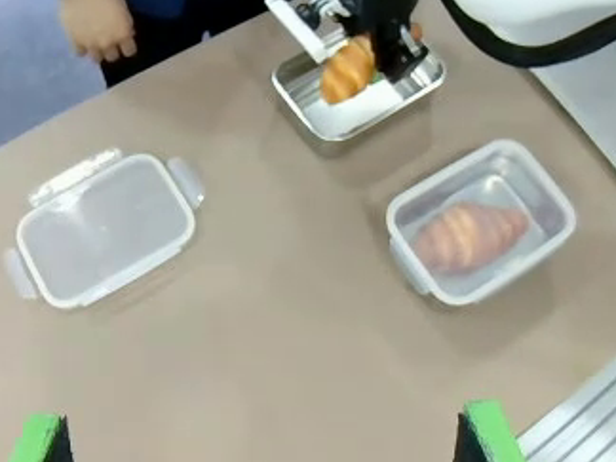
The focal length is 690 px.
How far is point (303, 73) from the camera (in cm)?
81.5
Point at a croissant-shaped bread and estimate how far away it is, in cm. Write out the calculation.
Position in the image: (466, 234)
Opposite edges: (451, 208), (491, 261)
Span in the image = sqrt((491 - 451)^2 + (261 - 208)^2) = 66 px
Actual span: about 7.4 cm
Distance = focal length * actual span / span in the image = 690 * 7.4 / 66 = 77.4 cm
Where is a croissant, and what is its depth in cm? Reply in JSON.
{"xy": [348, 73], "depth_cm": 68.1}
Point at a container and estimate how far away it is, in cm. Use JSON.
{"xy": [500, 175], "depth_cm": 75.9}
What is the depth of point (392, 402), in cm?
67.9
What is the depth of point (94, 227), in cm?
75.2
